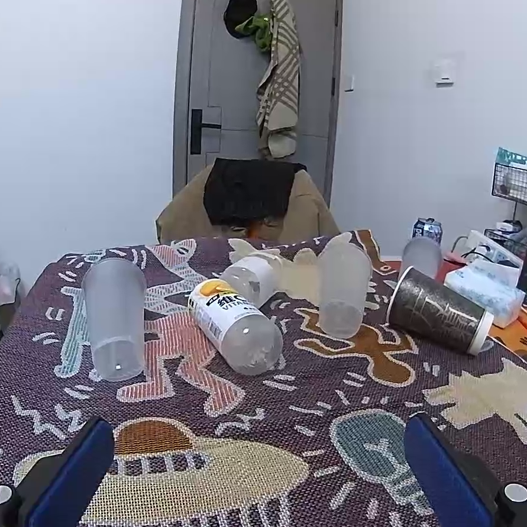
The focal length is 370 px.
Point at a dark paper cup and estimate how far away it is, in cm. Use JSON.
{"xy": [423, 307], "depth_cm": 43.8}
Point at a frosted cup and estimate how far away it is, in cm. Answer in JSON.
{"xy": [114, 285], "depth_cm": 40.6}
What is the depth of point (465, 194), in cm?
111.3
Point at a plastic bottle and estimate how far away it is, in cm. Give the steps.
Position in the image: (249, 341)
Edges: (215, 345), (254, 306)
Span in pixels = √((254 - 215)² + (345 - 306)²) = 55 px
True span ≈ 5.8 cm
Depth = focal length · true span / span in pixels = 370 · 5.8 / 55 = 39.0 cm
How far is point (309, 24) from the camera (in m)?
1.529
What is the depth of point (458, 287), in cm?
57.8
